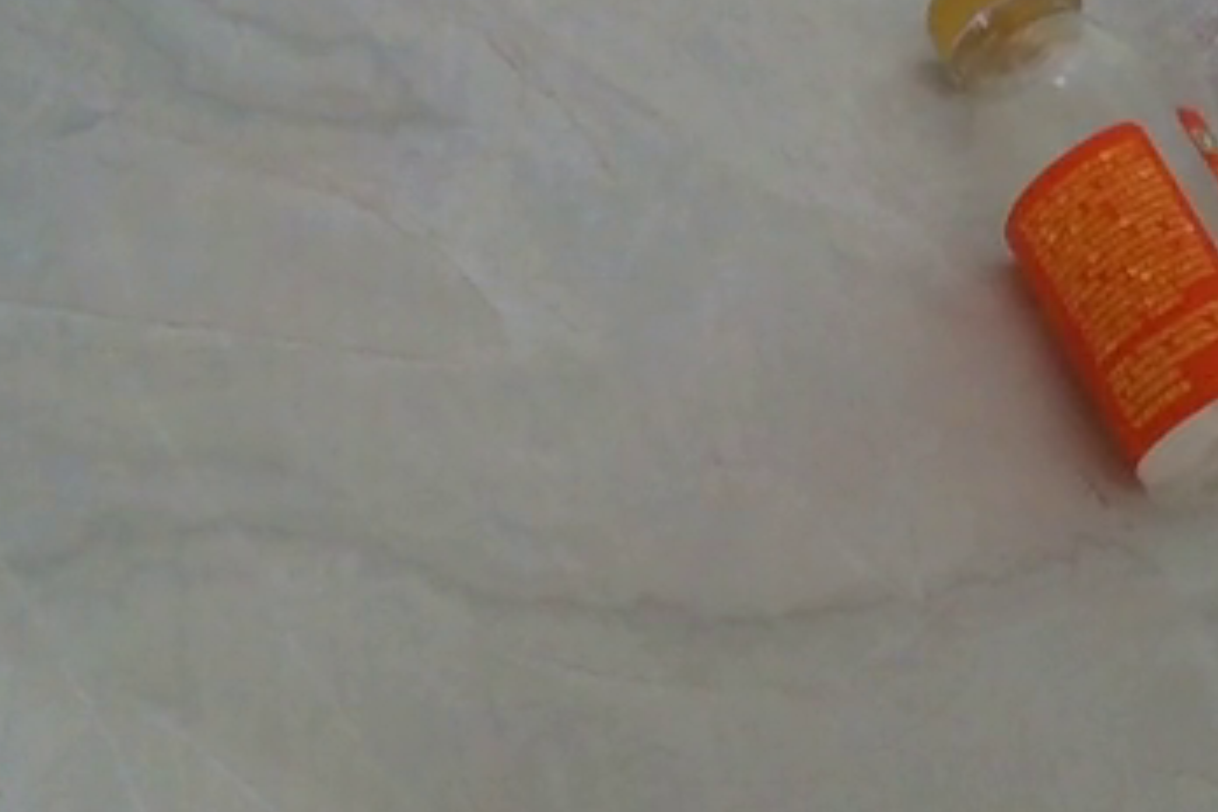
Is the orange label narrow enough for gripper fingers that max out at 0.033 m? nope
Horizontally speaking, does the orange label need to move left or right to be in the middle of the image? left
